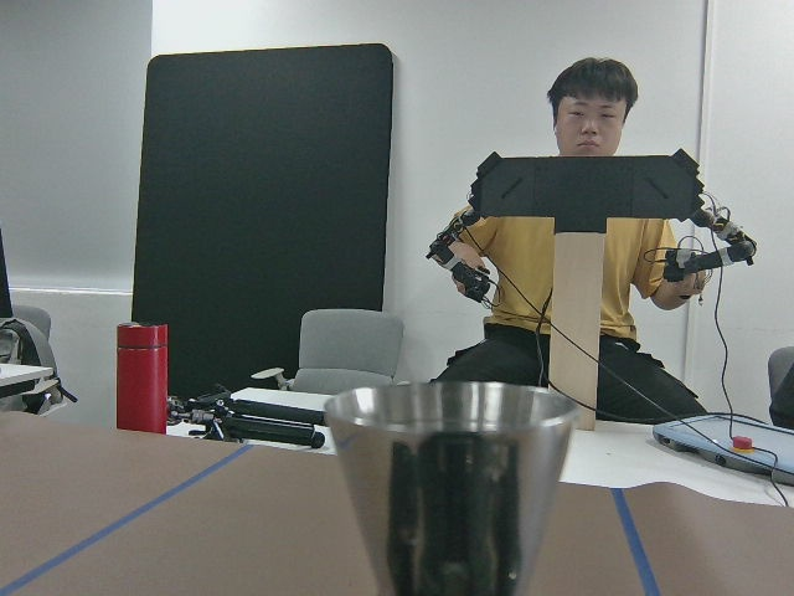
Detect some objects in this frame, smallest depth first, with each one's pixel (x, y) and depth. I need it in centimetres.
1. red cylindrical bottle: [142, 349], 76.4 cm
2. gray office chair: [39, 317], 205.1 cm
3. gray office chair: [340, 350], 232.2 cm

